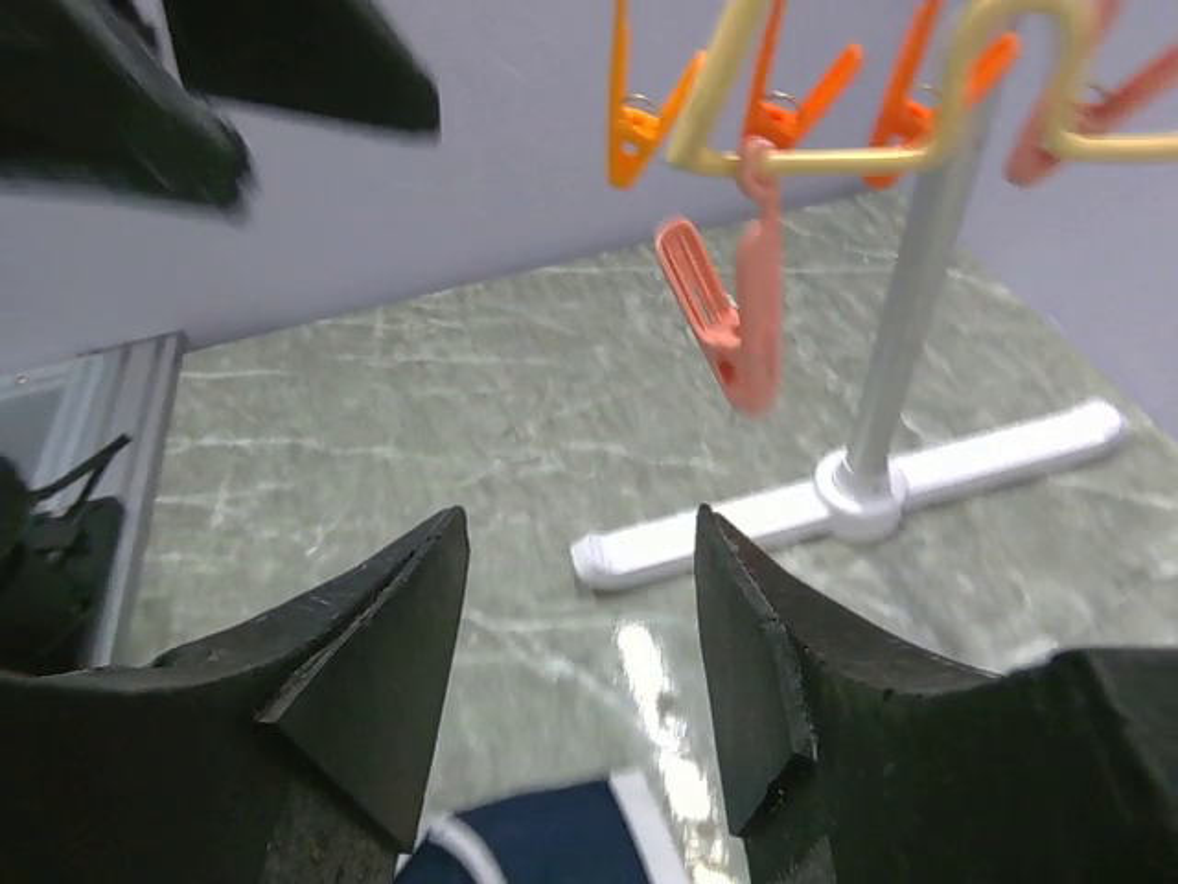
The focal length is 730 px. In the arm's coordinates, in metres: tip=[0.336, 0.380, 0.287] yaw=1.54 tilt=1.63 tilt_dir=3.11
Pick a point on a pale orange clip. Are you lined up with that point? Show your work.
Pale orange clip: at (739, 336)
Where the gripper would land if lowered straight down: (637, 862)
Error right in the image ≈ 0.040 m
Error up in the image ≈ 0.062 m
Image right, in the arm's axes = (cos(yaw), sin(yaw)) = (cos(1.54), sin(1.54)) = (0.031, 1.000)
Image up, in the arm's axes = (-sin(yaw), cos(yaw)) = (-1.000, 0.031)
Move = error right * image right + error up * image up = 0.040 * (0.031, 1.000) + 0.062 * (-1.000, 0.031) = (-0.061, 0.042) m
New position = tip + move = (0.336, 0.380) + (-0.061, 0.042) = (0.275, 0.422) m
Distance to move = sqrt((-0.061)^2 + 0.042^2) = 0.074 m
Lined up (within 0.02 m)? 0.074 >= 0.02, so no
